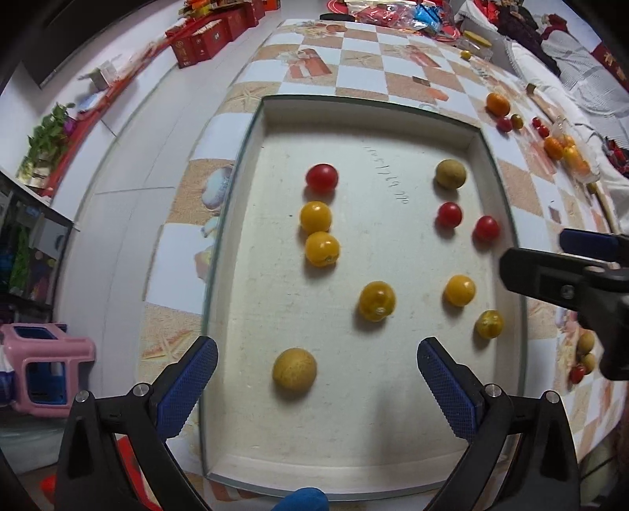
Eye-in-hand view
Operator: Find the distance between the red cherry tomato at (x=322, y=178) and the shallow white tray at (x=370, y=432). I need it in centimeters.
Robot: It comes to 17.7 cm.
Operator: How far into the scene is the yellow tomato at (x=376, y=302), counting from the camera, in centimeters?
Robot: Close to 13.5 cm.
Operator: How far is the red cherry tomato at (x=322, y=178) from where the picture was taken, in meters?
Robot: It's roughly 0.160 m from the lens.
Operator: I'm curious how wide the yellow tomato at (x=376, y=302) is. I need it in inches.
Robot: About 0.9 in across.
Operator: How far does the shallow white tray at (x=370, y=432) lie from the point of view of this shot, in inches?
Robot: Approximately 5.2 in.
